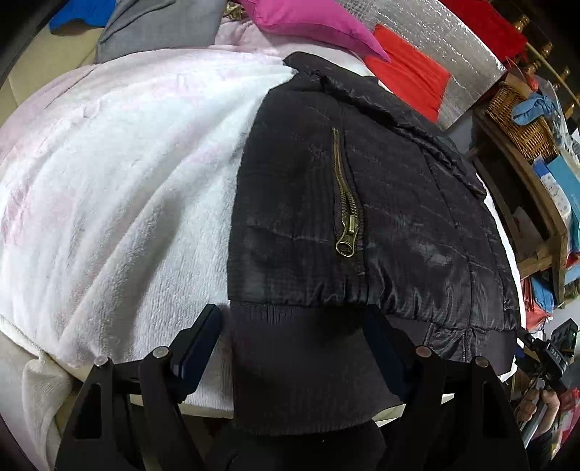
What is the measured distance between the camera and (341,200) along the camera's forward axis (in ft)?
0.46

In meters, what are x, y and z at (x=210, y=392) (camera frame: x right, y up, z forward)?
(-0.042, -0.077, 0.095)

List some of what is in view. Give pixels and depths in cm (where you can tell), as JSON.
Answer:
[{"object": "silver foil panel", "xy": [452, 43]}, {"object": "wicker basket", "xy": [531, 137]}, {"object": "pink pillow", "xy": [308, 21]}, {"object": "red cushion", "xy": [409, 78], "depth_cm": 57.7}, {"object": "grey garment", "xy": [156, 32]}, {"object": "white fleece blanket", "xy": [120, 180], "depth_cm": 11.6}]

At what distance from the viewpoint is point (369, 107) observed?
235mm

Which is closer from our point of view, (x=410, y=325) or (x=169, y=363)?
(x=169, y=363)

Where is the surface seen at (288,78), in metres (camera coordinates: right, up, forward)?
(-0.003, 0.255, 0.263)

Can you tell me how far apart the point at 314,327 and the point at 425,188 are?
8.03 inches

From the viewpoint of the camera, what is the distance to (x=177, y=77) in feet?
0.61

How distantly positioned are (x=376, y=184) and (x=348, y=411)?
0.539ft

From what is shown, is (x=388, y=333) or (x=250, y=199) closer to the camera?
(x=388, y=333)

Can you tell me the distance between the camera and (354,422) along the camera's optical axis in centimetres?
9.2

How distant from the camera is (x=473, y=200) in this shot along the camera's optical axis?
29.1 cm

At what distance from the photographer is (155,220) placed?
11.4 cm

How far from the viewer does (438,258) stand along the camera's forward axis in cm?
15.7

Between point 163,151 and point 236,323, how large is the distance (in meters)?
0.13

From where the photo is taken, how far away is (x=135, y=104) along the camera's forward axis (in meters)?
0.15

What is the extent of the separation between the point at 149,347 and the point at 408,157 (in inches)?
12.42
